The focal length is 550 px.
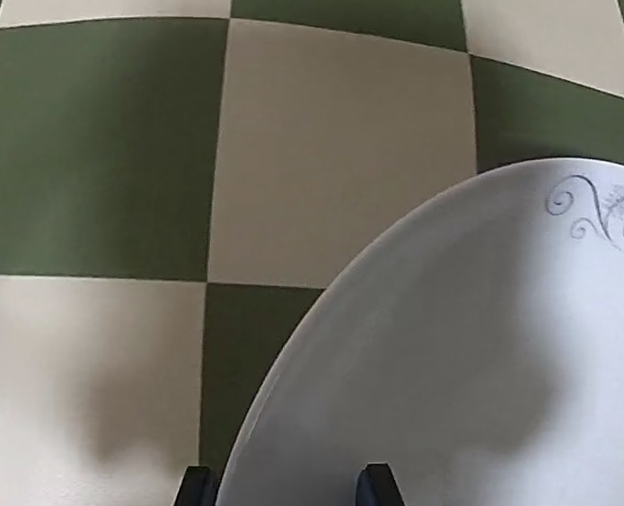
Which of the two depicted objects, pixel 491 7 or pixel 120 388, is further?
pixel 491 7

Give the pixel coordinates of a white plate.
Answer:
(531, 373)

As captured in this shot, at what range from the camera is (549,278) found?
0.127 metres

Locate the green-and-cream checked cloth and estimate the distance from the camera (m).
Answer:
(99, 157), 0.113 m

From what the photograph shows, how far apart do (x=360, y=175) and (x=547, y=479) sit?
93mm

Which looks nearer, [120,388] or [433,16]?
[120,388]

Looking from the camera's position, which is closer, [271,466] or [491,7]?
[271,466]

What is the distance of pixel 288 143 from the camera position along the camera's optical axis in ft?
0.392

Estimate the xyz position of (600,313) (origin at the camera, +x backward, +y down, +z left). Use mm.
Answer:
(-132, 14, -77)

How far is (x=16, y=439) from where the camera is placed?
101 millimetres

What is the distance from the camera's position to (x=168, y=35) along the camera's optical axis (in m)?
0.120

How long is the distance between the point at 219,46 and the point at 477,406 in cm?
10.5

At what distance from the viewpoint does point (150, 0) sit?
12.0 cm

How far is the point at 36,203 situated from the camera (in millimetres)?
109

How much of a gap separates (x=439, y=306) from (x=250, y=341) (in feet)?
0.138

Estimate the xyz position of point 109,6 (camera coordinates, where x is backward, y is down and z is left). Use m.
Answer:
(-0.119, -0.062, 0.048)

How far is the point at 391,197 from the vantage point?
4.77 inches

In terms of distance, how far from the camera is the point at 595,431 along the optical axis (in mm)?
132

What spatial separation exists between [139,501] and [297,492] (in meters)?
0.034
